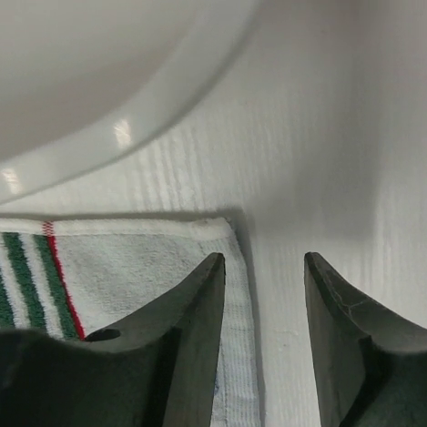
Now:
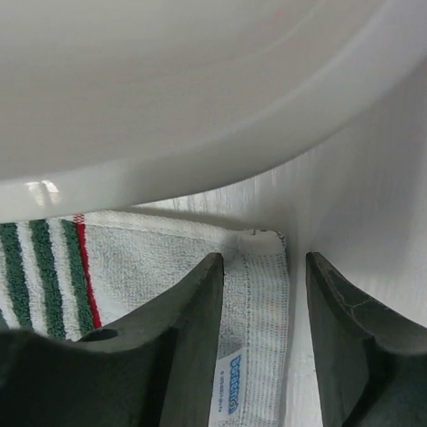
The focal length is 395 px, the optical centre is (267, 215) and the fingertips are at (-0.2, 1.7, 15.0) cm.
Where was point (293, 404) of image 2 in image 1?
[270, 382]
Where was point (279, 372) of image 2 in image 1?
[251, 350]
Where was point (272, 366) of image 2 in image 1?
[243, 345]
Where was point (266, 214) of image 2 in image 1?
[214, 202]
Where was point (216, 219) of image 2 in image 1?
[170, 214]
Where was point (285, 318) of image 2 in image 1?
[246, 297]
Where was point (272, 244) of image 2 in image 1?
[222, 228]
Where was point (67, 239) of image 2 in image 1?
[41, 253]
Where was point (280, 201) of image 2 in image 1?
[225, 188]
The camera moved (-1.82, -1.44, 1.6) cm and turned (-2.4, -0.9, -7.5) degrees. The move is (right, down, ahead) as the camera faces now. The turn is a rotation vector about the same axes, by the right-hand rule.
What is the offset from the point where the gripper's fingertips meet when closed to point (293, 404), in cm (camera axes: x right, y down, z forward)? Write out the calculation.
In image 1: (270, 382)
Lens distortion: small
Without the rotation = (270, 382) rotated by (2.4, 0.9, 7.5) degrees = (256, 362)
Disparity in y = 362 - 404 = -42 px
Pixels from centre = 362 - 215 = 147 px
Depth = (focal length × move down - pixels from centre × move ahead) / disparity = (395 × (-1.44) - 147 × 1.6) / (-42) = (-568.8 - 235.2) / (-42) = -804 / (-42) = 19.1 cm
Right of the camera = (x - centre x) × depth / focal length = (293 - 267) × 19.1 / 395 = 1.3 cm
Down from the camera = (y - centre y) × depth / focal length = (404 - 215) × 19.1 / 395 = 9.1 cm
Offset = (right, down, depth) - fingertips = (1.3, 9.1, 19.1) - (-0.2, 1.7, 15.0) = (1.5, 7.4, 4.1) cm
Would the fingertips close on that exact spot? no
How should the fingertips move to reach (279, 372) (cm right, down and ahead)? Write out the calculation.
In image 1: (251, 350)
Lens distortion: small
Without the rotation = (251, 350) rotated by (2.4, 0.9, 7.5) degrees = (241, 329)
Disparity in y = 329 - 372 = -43 px
Pixels from centre = 329 - 215 = 114 px
Depth = (focal length × move down - pixels from centre × move ahead) / disparity = (395 × (-1.44) - 114 × 1.6) / (-43) = (-568.8 - 182.4) / (-43) = -751.2 / (-43) = 17.5 cm
Right of the camera = (x - centre x) × depth / focal length = (279 - 267) × 17.5 / 395 = 0.5 cm
Down from the camera = (y - centre y) × depth / focal length = (372 - 215) × 17.5 / 395 = 7.0 cm
Offset = (right, down, depth) - fingertips = (0.5, 7.0, 17.5) - (-0.2, 1.7, 15.0) = (0.7, 5.3, 2.5) cm
Would the fingertips close on that exact spot? no
